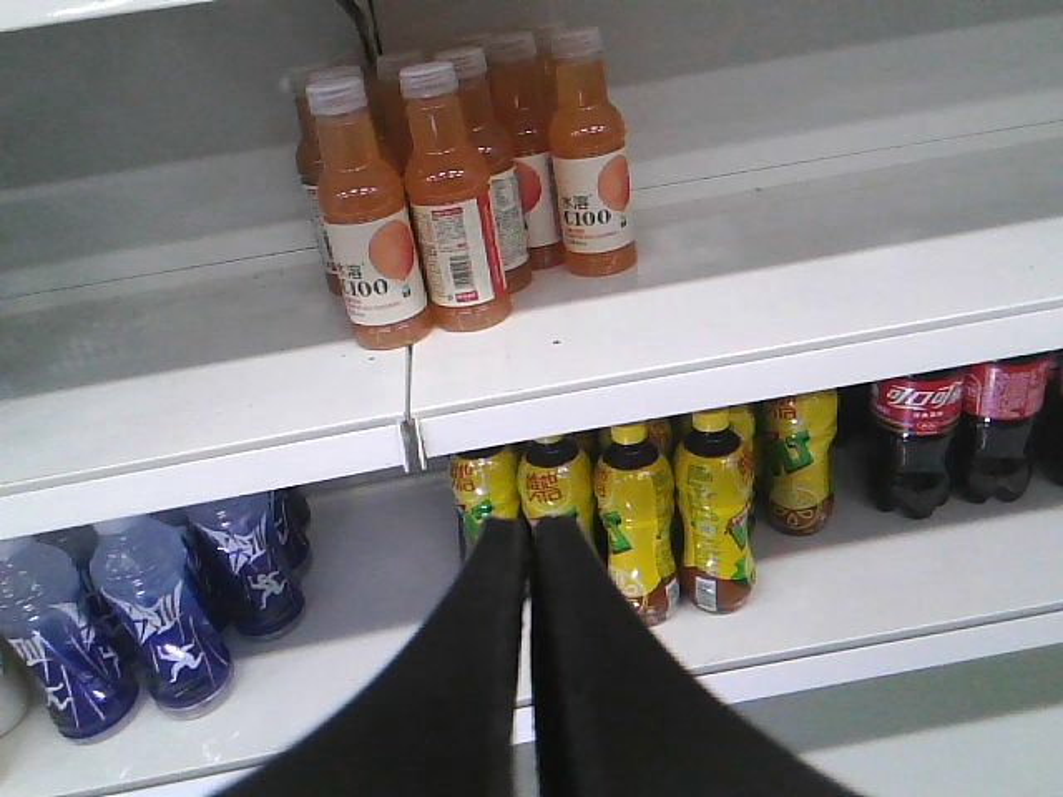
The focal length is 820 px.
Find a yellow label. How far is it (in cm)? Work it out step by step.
Position in the image: (636, 498)
Edge pixels: (606, 530), (669, 524)
Size in pixels = sqrt((669 - 606)^2 + (530 - 524)^2) = 63 px
True size: about 5.4 cm
Distance = focal length * true size / size in pixels = 820 * 5.4 / 63 = 70.3 cm
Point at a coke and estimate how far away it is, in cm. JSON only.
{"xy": [917, 405], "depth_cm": 75.6}
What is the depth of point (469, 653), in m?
0.08
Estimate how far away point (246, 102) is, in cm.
77.2
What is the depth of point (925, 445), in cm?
77.7
